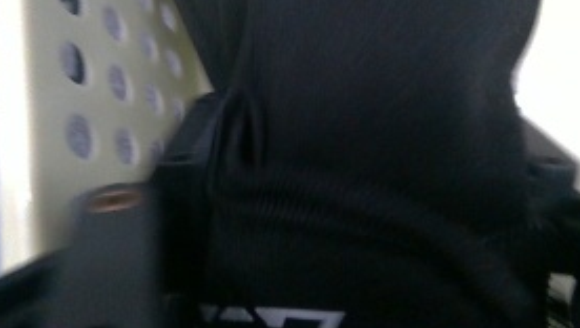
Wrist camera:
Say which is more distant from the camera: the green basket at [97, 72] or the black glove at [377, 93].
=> green basket
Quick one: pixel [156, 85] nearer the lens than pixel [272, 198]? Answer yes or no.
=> no
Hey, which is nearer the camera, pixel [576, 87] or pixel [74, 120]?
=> pixel [74, 120]
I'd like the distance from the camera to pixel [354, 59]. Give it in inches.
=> 3.1
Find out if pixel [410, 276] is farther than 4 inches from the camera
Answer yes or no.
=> no
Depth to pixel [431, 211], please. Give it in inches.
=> 3.0
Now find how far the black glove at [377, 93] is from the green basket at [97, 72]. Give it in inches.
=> 2.4
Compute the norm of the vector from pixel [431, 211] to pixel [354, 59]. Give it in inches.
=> 1.2
